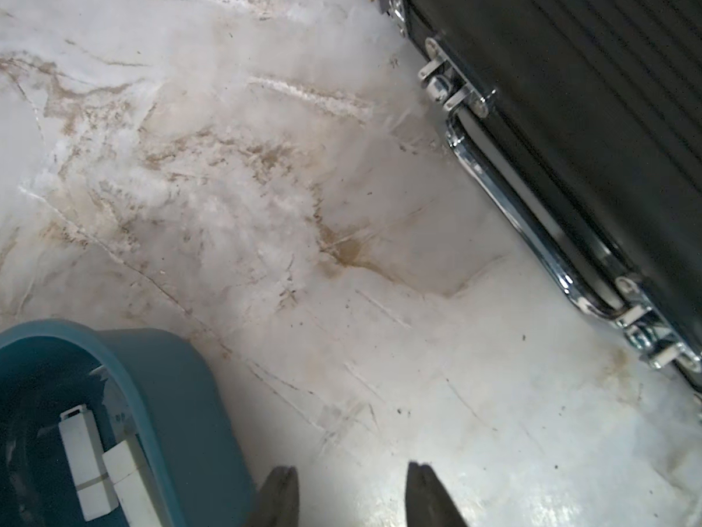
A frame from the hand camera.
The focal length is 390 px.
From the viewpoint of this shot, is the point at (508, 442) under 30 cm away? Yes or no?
yes

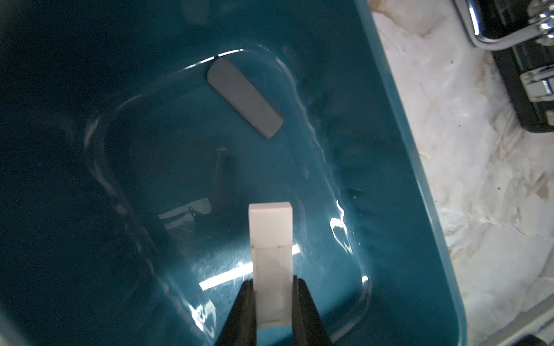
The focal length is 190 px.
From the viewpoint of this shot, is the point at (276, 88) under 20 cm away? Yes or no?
yes

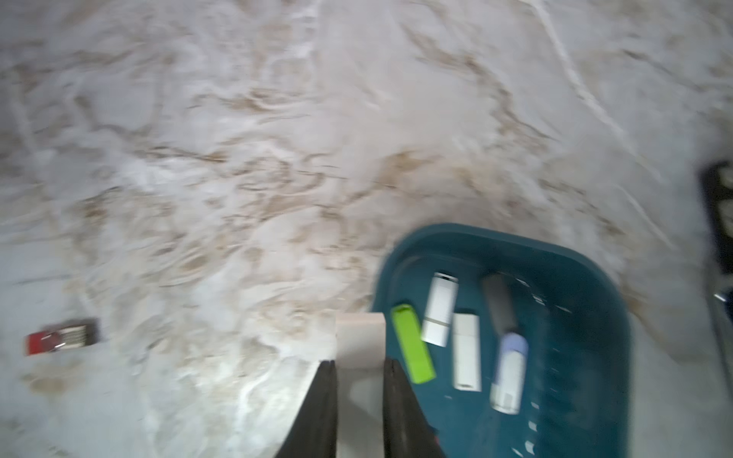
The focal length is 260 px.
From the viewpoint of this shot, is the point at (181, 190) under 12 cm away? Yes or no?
no

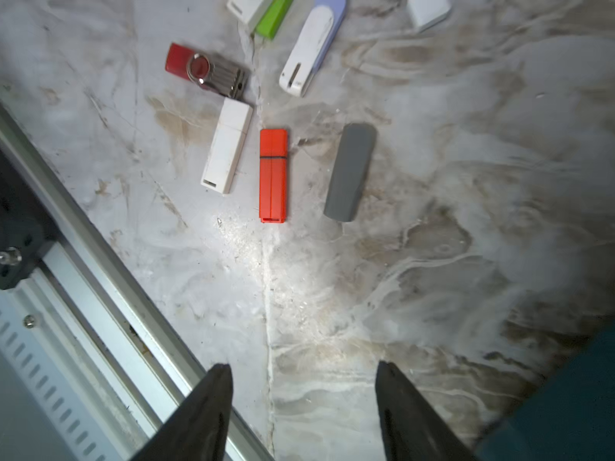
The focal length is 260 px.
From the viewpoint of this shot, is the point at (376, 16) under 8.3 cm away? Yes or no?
no

